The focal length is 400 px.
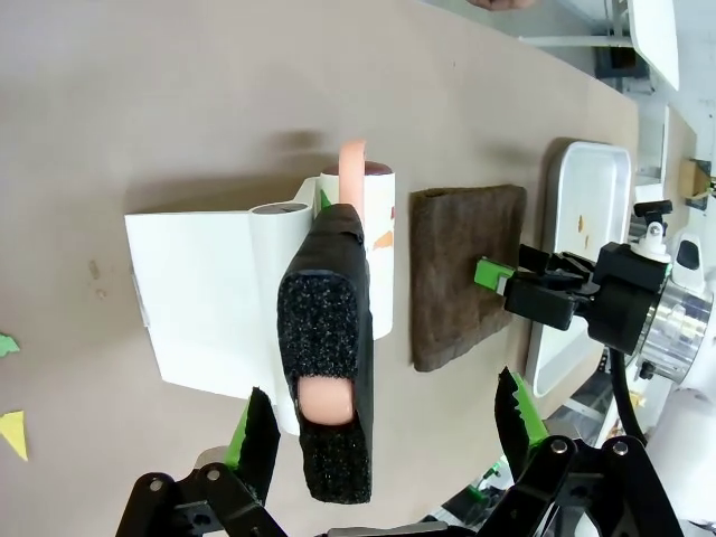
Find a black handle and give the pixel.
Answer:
(326, 370)

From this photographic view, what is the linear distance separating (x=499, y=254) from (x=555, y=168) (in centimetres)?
14.4

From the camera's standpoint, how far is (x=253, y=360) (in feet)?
0.634

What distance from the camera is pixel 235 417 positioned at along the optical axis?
0.875 feet

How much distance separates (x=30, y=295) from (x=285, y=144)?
6.81 inches

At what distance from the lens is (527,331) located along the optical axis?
1.694ft

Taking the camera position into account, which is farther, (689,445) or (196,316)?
(689,445)

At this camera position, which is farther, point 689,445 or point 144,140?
point 689,445

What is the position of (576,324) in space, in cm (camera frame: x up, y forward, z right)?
(-6.3, 65.0, 37.3)

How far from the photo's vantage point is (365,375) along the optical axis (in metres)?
0.118

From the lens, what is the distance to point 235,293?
181 mm

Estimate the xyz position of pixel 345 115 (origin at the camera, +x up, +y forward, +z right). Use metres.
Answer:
(0.116, 0.253, -0.014)

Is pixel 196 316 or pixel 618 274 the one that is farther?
pixel 618 274

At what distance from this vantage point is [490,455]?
1.887 feet

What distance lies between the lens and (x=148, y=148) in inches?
7.21

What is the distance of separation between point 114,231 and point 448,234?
0.833 ft

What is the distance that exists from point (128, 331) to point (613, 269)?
0.346 m

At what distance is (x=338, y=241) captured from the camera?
0.118 m
